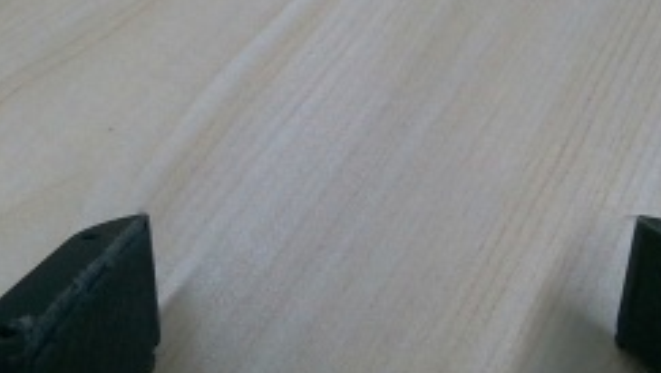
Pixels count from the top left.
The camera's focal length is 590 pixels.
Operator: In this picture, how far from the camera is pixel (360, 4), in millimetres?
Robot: 143
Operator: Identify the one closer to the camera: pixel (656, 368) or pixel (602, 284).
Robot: pixel (656, 368)
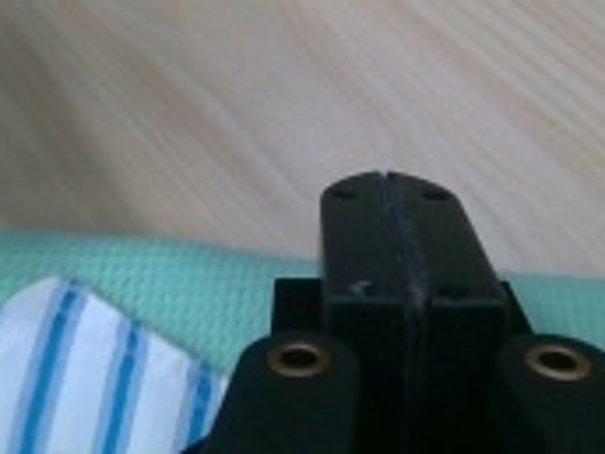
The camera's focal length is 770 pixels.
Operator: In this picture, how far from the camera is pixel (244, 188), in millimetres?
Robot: 184
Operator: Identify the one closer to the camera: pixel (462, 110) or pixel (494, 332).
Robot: pixel (494, 332)
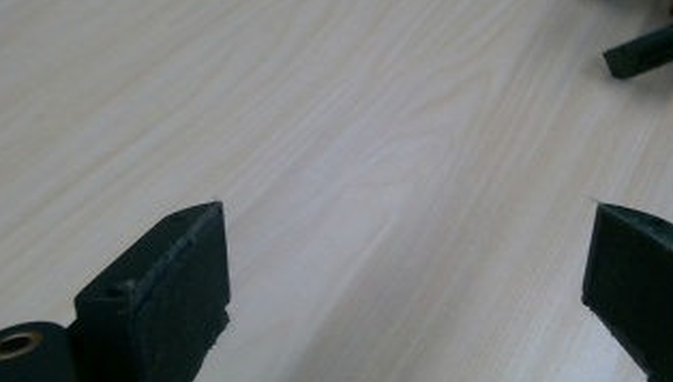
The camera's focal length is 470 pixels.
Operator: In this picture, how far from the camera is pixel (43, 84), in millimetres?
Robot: 281
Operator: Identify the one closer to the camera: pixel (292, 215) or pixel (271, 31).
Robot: pixel (292, 215)
